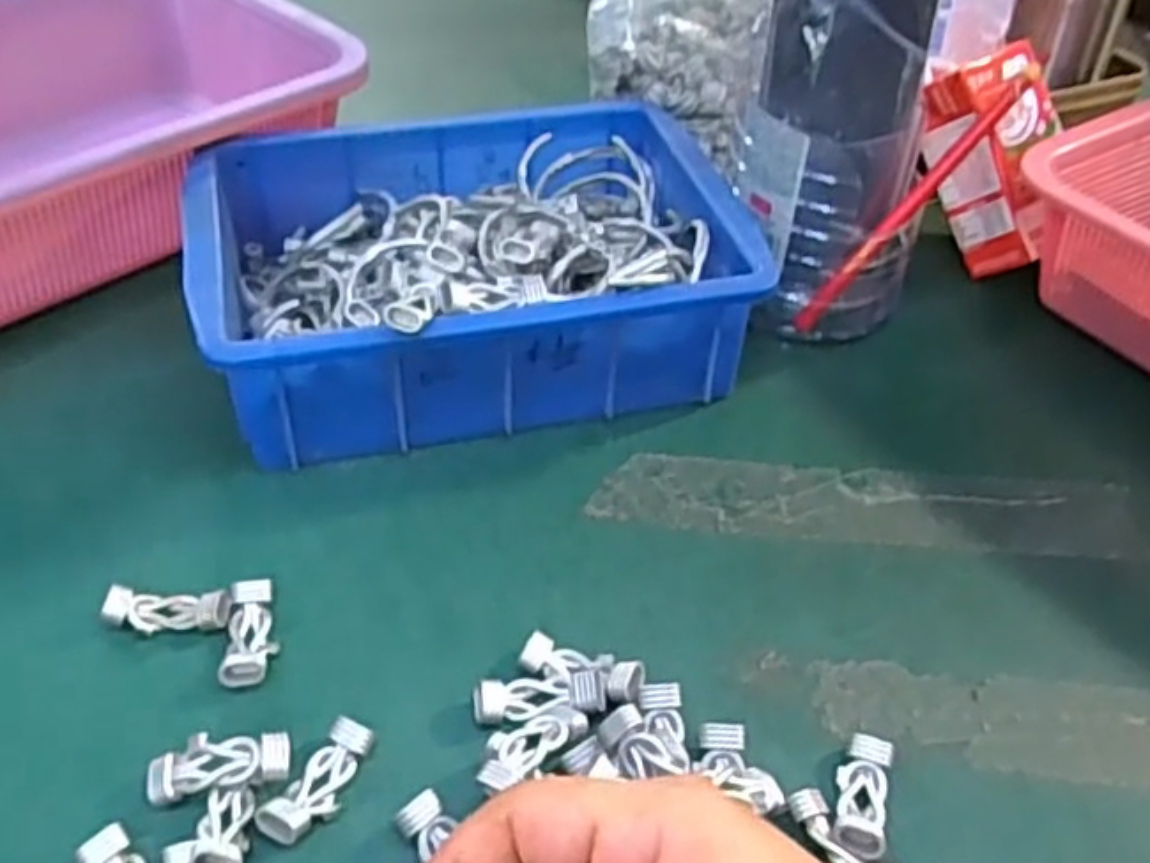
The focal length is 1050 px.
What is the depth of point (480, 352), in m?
0.467
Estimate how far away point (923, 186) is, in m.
0.502
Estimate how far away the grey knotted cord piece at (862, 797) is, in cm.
34.3
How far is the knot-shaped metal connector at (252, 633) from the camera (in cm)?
38.5
